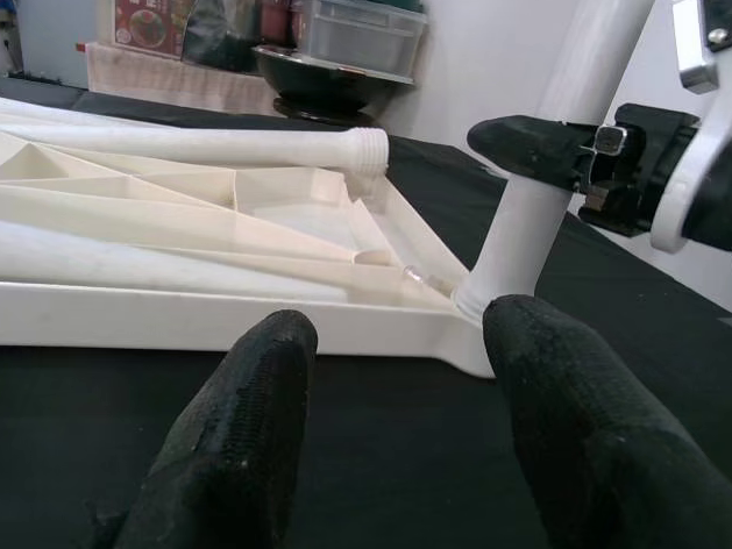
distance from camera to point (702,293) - 0.544 m.
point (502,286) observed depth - 0.284 m.
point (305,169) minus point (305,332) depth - 0.383 m.
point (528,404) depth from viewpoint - 0.076 m.
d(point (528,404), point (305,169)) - 0.429 m.
